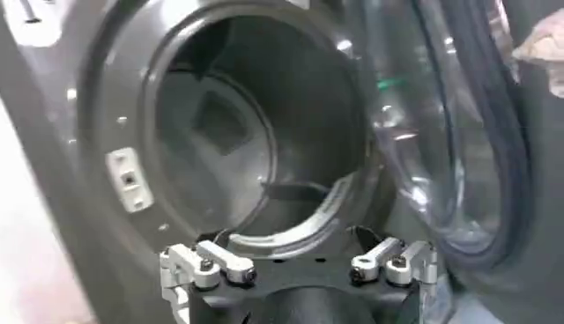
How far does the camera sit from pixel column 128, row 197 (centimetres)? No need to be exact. 41 centimetres
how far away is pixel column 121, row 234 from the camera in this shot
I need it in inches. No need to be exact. 16 inches
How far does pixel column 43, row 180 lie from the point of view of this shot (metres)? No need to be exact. 0.37 metres
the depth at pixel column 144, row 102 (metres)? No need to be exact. 0.42 metres
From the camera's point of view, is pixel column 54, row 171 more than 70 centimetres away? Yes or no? no
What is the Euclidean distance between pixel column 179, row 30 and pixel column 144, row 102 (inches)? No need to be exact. 5 inches
